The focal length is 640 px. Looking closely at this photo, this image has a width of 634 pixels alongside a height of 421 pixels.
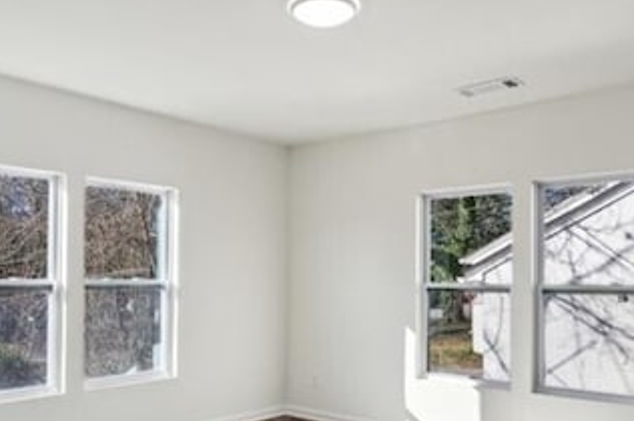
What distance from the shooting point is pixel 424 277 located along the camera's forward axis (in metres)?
5.21

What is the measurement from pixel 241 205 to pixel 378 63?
2233 millimetres

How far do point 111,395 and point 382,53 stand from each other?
3.03 m

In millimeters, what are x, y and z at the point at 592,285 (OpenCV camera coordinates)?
(1876, 523, 4312)

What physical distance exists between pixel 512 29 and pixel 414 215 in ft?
6.92

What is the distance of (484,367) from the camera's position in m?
4.81

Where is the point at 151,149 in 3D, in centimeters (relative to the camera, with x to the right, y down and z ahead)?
(-127, -45, 498)

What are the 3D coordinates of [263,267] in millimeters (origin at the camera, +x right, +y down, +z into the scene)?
(-487, 541, 5836)

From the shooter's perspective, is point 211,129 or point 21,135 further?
point 211,129

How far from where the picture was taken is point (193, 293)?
5.19m

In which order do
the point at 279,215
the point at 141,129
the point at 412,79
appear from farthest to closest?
the point at 279,215 → the point at 141,129 → the point at 412,79

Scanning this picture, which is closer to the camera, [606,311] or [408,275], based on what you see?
[606,311]

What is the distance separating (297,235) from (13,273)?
2.60 m

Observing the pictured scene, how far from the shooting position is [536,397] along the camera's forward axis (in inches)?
172

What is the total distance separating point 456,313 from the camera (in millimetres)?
5010

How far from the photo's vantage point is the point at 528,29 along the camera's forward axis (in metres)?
3.36

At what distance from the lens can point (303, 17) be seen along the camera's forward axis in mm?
3147

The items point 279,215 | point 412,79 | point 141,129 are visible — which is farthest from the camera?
point 279,215

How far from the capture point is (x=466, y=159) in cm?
495

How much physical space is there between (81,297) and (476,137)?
3127mm

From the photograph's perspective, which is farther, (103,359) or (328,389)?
(328,389)

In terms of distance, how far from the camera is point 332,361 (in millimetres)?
5616

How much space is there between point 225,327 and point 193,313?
0.38 metres
